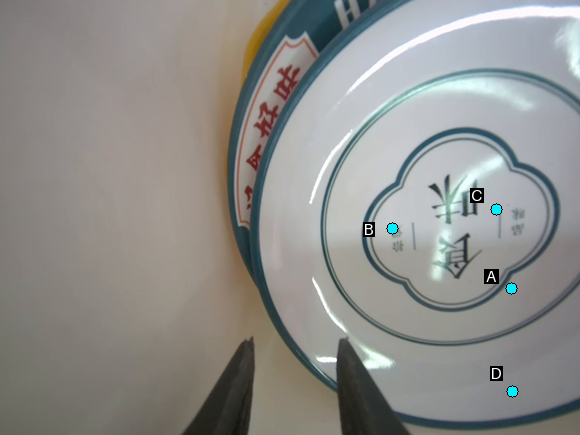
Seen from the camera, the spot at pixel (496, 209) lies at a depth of 11.2 centimeters.
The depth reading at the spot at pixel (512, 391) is 12.6 centimeters.
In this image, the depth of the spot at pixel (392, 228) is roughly 12.3 centimeters.
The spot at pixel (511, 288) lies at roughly 12.2 centimeters from the camera.
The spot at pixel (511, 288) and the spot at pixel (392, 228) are 6.7 centimeters apart.
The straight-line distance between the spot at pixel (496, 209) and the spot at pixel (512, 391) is 9.1 centimeters.
